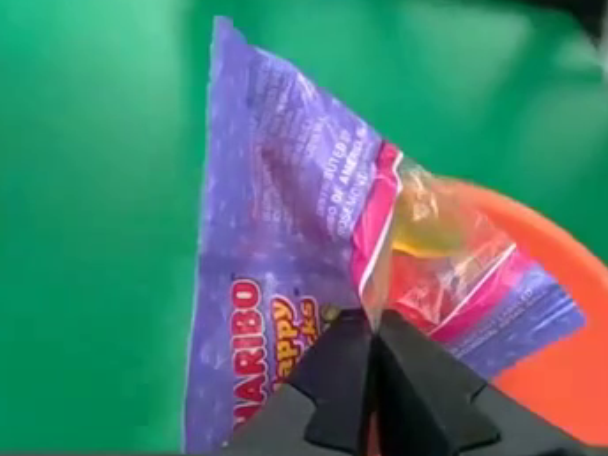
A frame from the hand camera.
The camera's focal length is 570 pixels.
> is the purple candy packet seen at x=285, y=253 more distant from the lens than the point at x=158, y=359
no
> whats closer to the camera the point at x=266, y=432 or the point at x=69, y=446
the point at x=266, y=432
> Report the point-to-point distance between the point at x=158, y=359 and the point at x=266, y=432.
25.8 cm
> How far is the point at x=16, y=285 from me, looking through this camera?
30.6 cm
